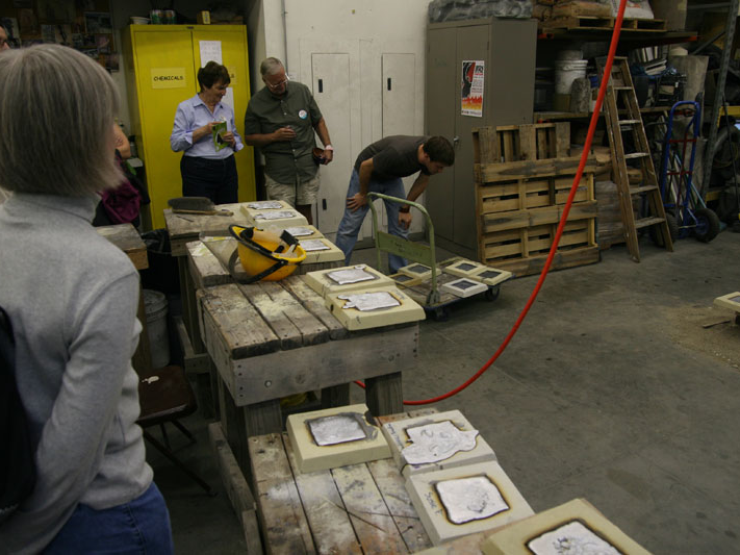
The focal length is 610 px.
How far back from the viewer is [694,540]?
258 centimetres

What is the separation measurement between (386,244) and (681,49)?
5.21m

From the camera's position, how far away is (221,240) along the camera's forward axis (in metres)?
3.06

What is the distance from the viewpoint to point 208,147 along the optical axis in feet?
16.8

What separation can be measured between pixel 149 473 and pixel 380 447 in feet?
2.46

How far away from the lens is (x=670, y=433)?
3336 millimetres

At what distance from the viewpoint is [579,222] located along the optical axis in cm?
626

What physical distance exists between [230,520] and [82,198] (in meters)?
1.99

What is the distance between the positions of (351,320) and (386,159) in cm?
287

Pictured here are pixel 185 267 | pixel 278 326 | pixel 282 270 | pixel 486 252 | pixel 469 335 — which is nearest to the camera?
pixel 278 326

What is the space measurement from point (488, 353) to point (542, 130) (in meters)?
2.87

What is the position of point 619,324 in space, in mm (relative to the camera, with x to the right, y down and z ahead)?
(1943, 364, 4761)

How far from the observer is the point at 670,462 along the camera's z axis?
3.09 meters

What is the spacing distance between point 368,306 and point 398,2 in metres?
4.96

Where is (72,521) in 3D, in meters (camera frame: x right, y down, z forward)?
(-0.59, 0.48, 1.22)

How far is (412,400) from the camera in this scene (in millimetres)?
3687

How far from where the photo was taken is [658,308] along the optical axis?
505 centimetres

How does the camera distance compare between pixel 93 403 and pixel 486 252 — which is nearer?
pixel 93 403

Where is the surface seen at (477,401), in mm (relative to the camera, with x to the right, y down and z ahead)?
(646, 746, 3688)

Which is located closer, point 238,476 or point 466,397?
point 238,476

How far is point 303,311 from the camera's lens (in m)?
2.35

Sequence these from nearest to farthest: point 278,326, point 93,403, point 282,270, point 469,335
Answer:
1. point 93,403
2. point 278,326
3. point 282,270
4. point 469,335

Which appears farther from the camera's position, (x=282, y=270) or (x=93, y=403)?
(x=282, y=270)
